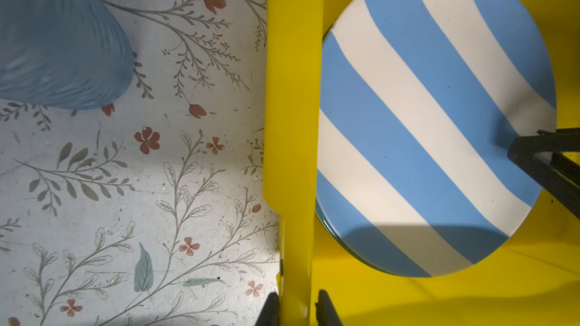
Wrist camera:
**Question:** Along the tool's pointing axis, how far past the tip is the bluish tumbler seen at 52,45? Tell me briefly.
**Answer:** About 4.1 centimeters along the axis.

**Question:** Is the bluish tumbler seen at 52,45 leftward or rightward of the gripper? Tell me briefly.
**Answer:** The bluish tumbler seen at 52,45? left.

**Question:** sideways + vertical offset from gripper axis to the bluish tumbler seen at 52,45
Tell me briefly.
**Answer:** Move the gripper 9.7 centimeters left and 9.3 centimeters up.

